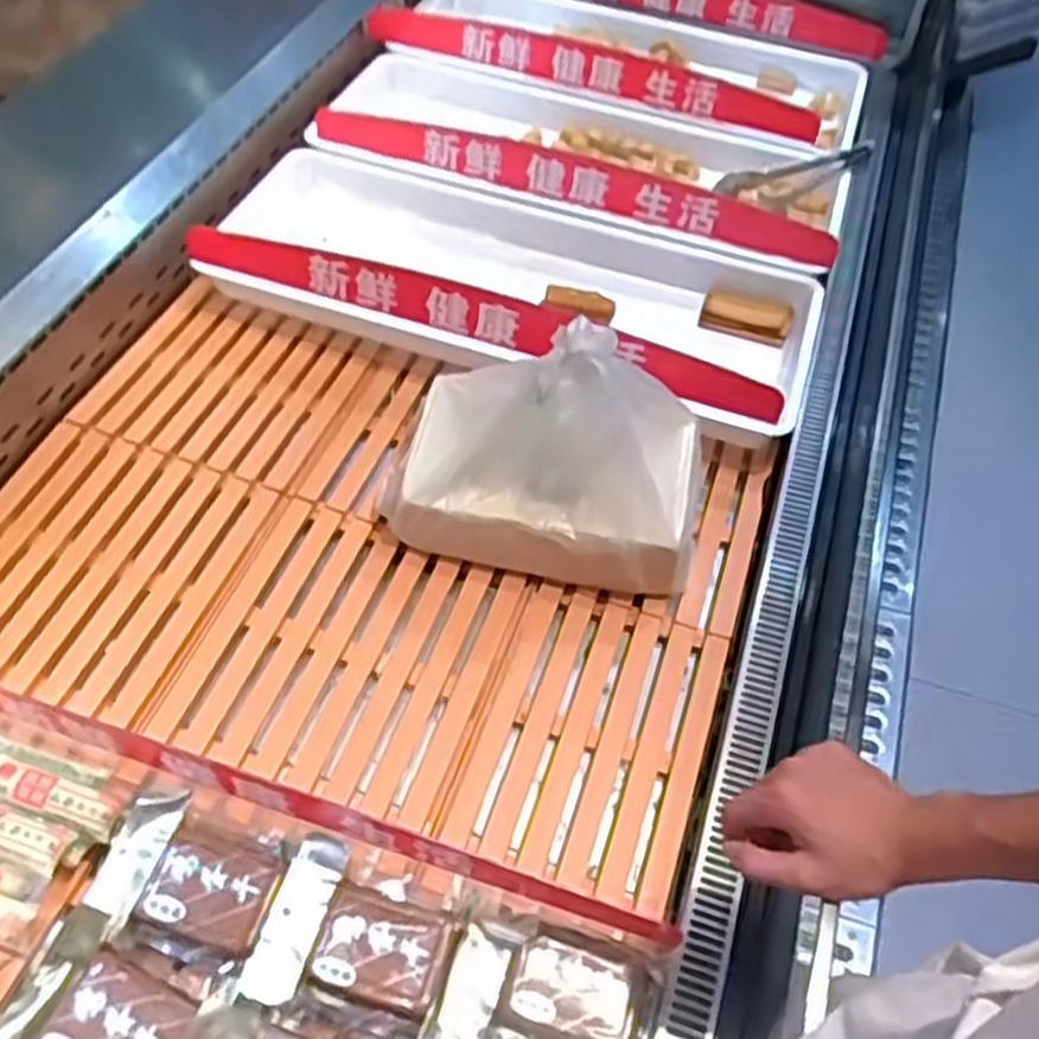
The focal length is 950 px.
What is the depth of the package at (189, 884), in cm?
76.2
